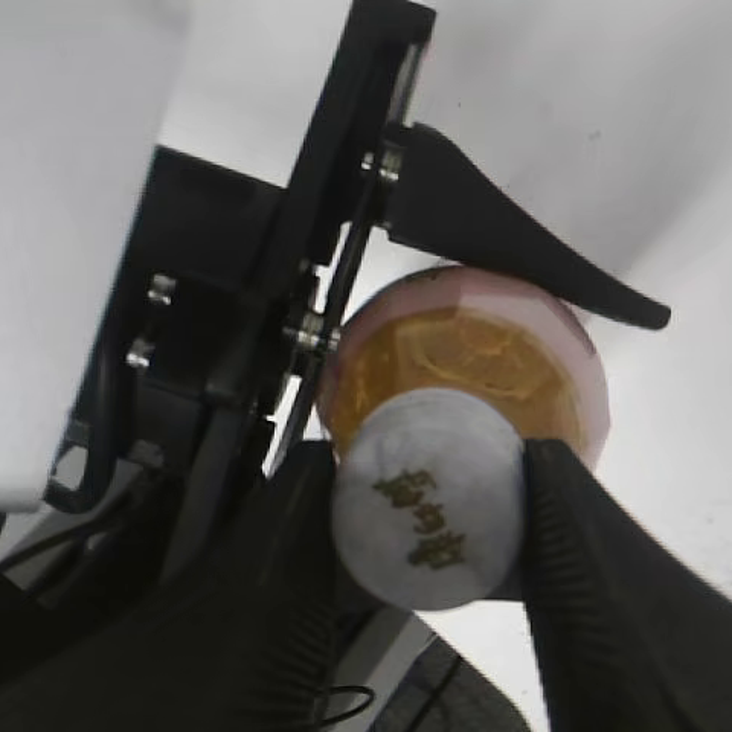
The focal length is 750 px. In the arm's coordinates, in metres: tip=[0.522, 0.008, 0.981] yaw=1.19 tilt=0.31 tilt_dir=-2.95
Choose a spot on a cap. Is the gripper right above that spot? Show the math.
Cap: pixel (429, 497)
Where the gripper would land: (432, 495)
Offset right in the picture ≈ 0.002 m
Offset up in the picture ≈ 0.005 m
Picture right, in the arm's axes = (cos(yaw), sin(yaw)) = (cos(1.19), sin(1.19)) = (0.372, 0.928)
Picture up, in the arm's axes = (-sin(yaw), cos(yaw)) = (-0.928, 0.372)
Move = offset right × picture right + offset up × picture up = 0.002 × (0.372, 0.928) + 0.005 × (-0.928, 0.372) = (-0.004, 0.004) m
Target = tip + move = (0.522, 0.008) + (-0.004, 0.004) = (0.518, 0.012) m
Distance to move = √((-0.004)² + 0.004²) = 0.006 m
Lined up (within 0.02 m)? 0.006 < 0.02, so yes
